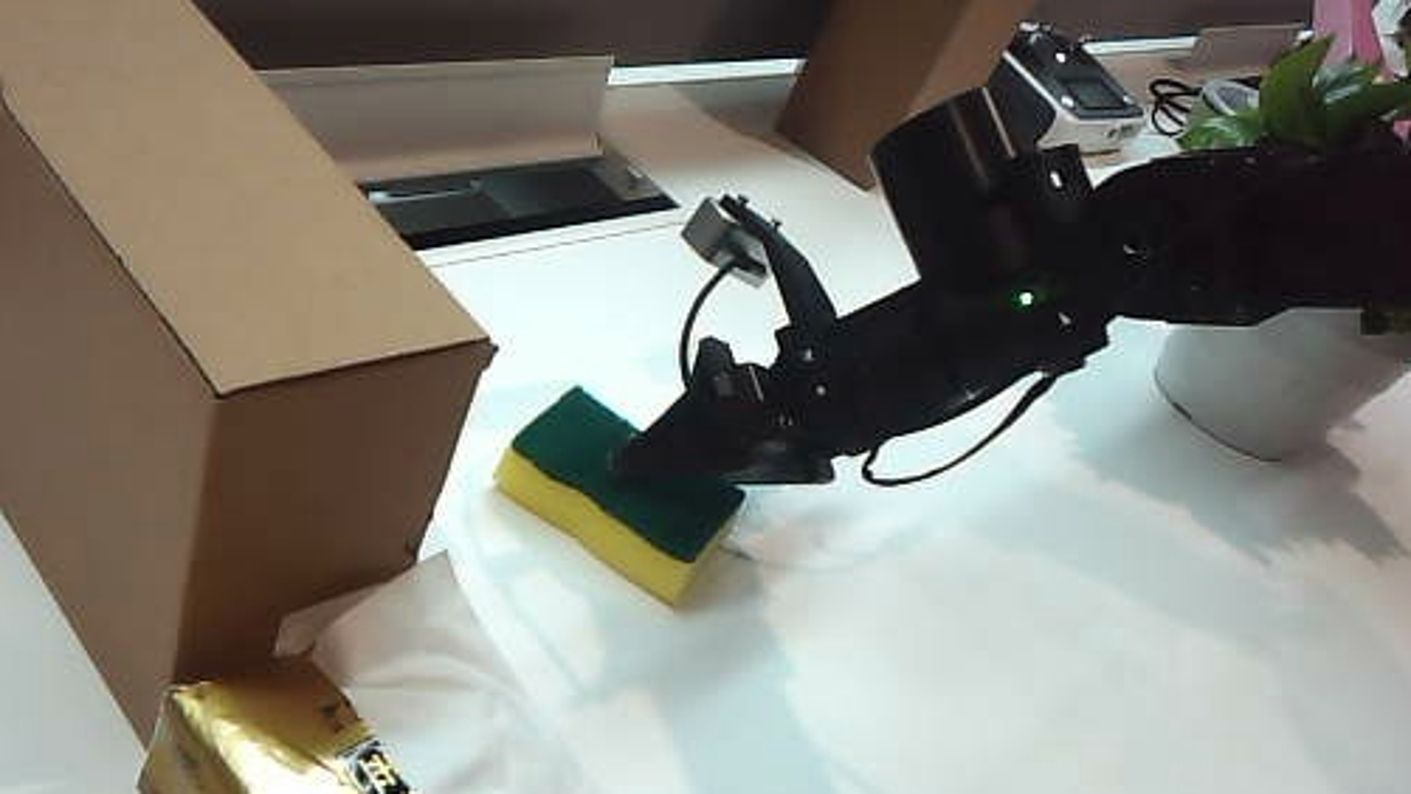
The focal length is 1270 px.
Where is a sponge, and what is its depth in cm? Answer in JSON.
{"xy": [654, 530], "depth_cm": 57.8}
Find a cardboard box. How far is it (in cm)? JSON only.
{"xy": [195, 367], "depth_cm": 32.9}
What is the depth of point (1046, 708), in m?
0.630
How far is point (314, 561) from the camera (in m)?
0.406
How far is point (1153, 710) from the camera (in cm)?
65.8
